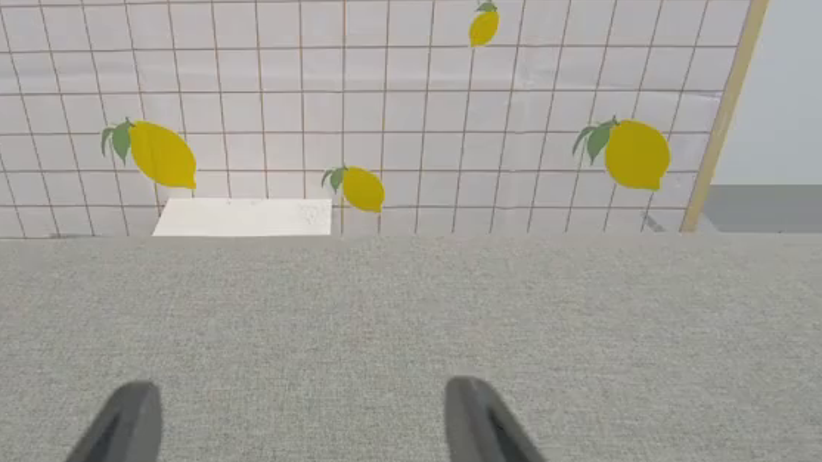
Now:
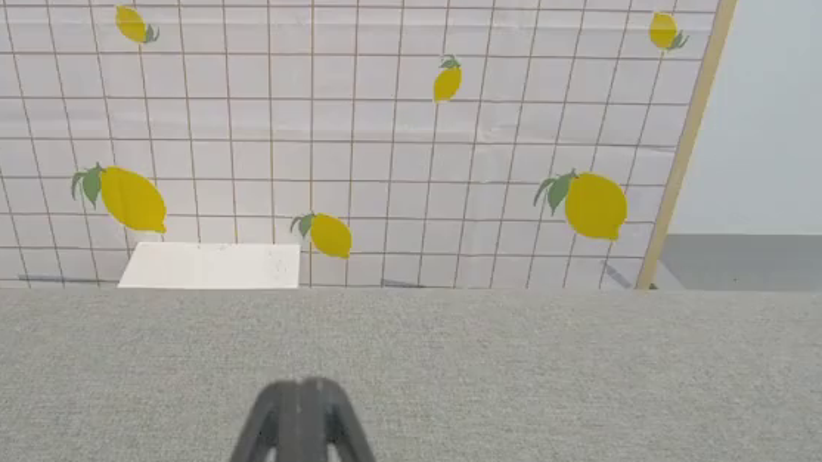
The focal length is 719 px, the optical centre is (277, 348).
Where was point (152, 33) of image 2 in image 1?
out of view
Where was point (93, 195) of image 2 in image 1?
[123, 151]
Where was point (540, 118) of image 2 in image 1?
[581, 63]
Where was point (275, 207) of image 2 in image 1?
[306, 160]
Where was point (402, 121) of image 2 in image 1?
[436, 69]
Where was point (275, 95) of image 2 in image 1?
[305, 43]
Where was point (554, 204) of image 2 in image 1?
[593, 153]
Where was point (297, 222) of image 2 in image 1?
[328, 175]
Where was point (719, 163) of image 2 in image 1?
[766, 110]
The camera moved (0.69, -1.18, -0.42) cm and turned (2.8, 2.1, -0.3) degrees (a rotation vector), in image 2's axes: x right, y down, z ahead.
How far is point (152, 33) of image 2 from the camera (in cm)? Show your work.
Same point in image 1: out of view, so can't triangulate
Depth ≈ 81.2 cm
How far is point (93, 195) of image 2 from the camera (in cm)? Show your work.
Same point in image 1: (123, 151)
Lens distortion: small
Without the rotation = (123, 151) rotated by (-2.8, -2.1, 0.3) degrees = (98, 186)
Shift in y = 186 − 195 = -9 px, too small to triangulate
Depth ≈ 93.2 cm
